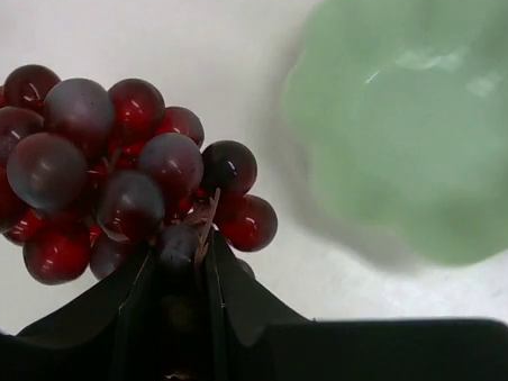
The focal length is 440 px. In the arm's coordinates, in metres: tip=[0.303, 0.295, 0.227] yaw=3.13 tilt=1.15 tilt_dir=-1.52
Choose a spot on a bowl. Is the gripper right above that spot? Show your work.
Bowl: at (424, 103)
Going straight down, the gripper lands at: (185, 243)
Error right in the image ≈ 0.158 m
Error up in the image ≈ 0.135 m
Image right, in the arm's axes = (cos(yaw), sin(yaw)) = (cos(3.13), sin(3.13)) = (-1.000, 0.012)
Image up, in the arm's axes = (-sin(yaw), cos(yaw)) = (-0.012, -1.000)
Move = error right × image right + error up × image up = 0.158 × (-1.000, 0.012) + 0.135 × (-0.012, -1.000) = (-0.160, -0.133) m
New position = tip + move = (0.303, 0.295) + (-0.160, -0.133) = (0.143, 0.162) m
Distance to move = √((-0.160)² + (-0.133)²) = 0.208 m
Lined up (within 0.02 m)? 0.208 ≥ 0.02, so no
